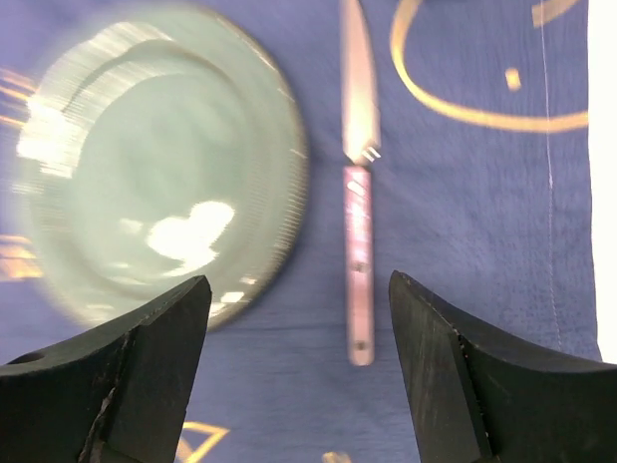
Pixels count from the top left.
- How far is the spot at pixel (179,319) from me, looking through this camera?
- 4.5 inches
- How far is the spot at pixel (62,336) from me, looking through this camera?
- 11.2 inches
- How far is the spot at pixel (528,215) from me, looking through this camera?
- 8.3 inches
